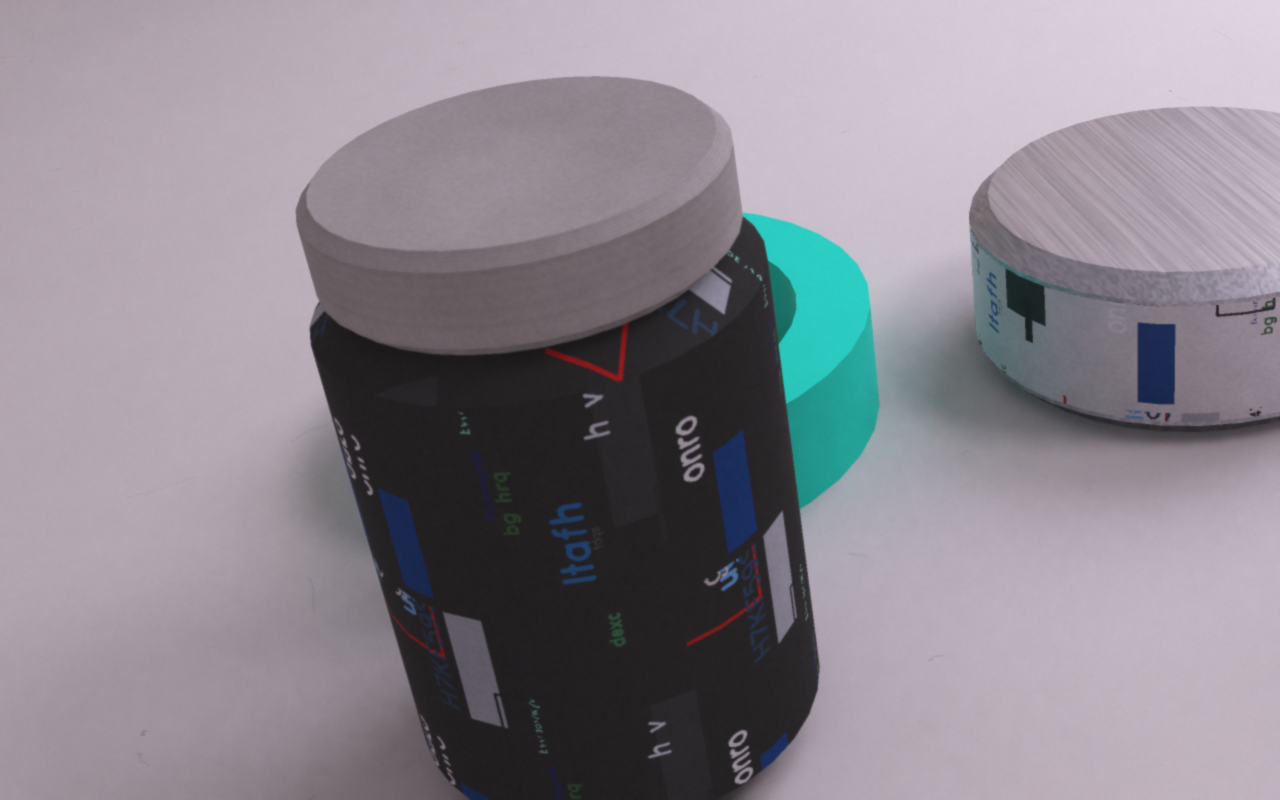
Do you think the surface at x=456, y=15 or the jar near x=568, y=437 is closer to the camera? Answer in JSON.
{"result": "jar near x=568, y=437"}

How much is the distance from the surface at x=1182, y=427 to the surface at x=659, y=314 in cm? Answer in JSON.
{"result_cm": 14.6}

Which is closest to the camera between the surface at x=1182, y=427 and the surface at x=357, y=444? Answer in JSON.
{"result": "surface at x=357, y=444"}

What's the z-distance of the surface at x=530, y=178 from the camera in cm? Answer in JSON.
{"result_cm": 22.4}

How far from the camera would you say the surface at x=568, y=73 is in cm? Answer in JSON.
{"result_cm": 55.3}

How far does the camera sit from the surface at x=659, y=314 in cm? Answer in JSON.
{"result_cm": 22.0}

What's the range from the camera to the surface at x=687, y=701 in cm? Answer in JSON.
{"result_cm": 24.4}

